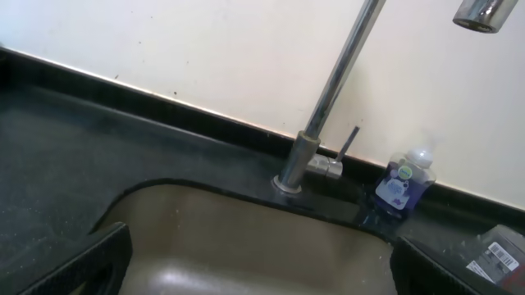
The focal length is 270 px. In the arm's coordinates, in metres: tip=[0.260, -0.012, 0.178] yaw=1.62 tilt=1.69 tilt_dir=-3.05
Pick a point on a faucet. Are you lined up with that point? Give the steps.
Faucet: at (297, 164)
Spot straight below the gripper: below the picture
Gap right in the picture ≈ 0.066 m
Gap up in the picture ≈ 0.262 m
Picture right, in the arm's axes = (cos(yaw), sin(yaw)) = (cos(1.62), sin(1.62)) = (-0.049, 0.999)
Picture up, in the arm's axes = (-sin(yaw), cos(yaw)) = (-0.999, -0.049)
Move = gap right · picture right + gap up · picture up = 0.066 · (-0.049, 0.999) + 0.262 · (-0.999, -0.049) = (-0.265, 0.053) m
Target = tip + move = (0.260, -0.012) + (-0.265, 0.053) = (-0.005, 0.041) m
Length of the move = √((-0.265)² + 0.053²) = 0.270 m
Lined up (within 0.02 m)? 0.270 ≥ 0.02, so no
